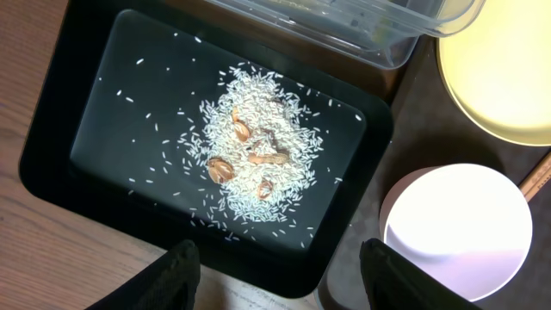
1. In gripper-forward terms, how far away is the yellow plate at [494, 57] from the tips in cm? A rough figure will do.
Close to 19 cm.
2. How long is a straight line from the fingertips to the black tray at [79, 180] in cm? A rough figure will do.
Something like 26 cm.
3. My fingers vs the yellow plate at [494, 57]: how far apart, left to right in cm? A rough figure will do.
Around 20 cm to the right.
